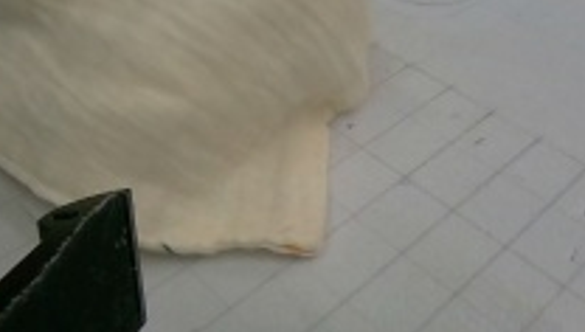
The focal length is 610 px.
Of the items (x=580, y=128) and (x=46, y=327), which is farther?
(x=580, y=128)

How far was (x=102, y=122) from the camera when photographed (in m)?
0.17

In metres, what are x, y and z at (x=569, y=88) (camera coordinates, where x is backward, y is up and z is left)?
(-0.225, 0.029, -0.104)

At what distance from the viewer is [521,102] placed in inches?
8.65

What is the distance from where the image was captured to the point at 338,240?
0.581 ft

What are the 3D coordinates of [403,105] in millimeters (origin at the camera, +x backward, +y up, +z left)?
(-221, 22, -41)

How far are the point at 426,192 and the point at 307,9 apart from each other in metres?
0.07

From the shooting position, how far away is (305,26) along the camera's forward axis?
0.19 meters

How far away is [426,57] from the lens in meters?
0.24

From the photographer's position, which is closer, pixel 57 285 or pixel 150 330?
pixel 57 285

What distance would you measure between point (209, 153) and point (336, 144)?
1.77 inches

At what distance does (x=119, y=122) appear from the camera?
174 mm

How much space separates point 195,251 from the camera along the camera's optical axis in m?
0.17

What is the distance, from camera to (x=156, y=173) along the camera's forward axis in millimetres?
182

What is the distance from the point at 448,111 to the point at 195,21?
0.316ft

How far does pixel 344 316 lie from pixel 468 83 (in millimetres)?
113

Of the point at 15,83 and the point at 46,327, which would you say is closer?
the point at 46,327

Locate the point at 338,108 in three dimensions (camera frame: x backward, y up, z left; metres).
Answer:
(-0.214, 0.020, -0.017)

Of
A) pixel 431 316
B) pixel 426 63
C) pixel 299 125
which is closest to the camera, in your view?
pixel 431 316

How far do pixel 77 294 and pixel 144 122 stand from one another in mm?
99

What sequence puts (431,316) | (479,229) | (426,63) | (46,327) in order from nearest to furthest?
(46,327) → (431,316) → (479,229) → (426,63)

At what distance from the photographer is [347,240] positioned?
177mm

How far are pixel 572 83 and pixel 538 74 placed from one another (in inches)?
0.51
